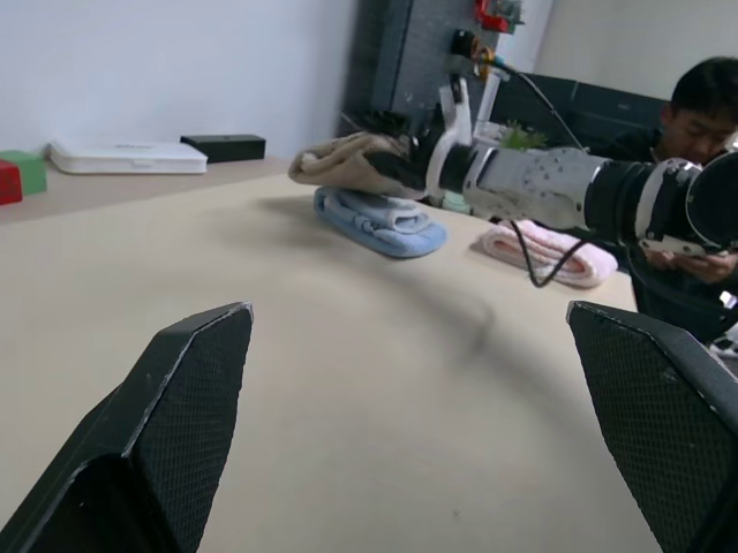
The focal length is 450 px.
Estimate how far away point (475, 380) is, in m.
0.340
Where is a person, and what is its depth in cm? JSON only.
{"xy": [694, 133], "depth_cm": 102.0}
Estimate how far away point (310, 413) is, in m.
0.267
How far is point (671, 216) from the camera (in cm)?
32.5
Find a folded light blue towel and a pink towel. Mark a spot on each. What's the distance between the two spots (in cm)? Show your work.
Folded light blue towel: pixel (379, 218), depth ≈ 56.7 cm
Pink towel: pixel (549, 247), depth ≈ 61.4 cm
Difference across the image ≈ 23.4 cm
Depth difference = 61.4 - 56.7 = 4.7 cm
Distance = sqrt(difference across the image^2 + depth difference^2) = sqrt(23.4^2 + 4.7^2) = 23.9 cm
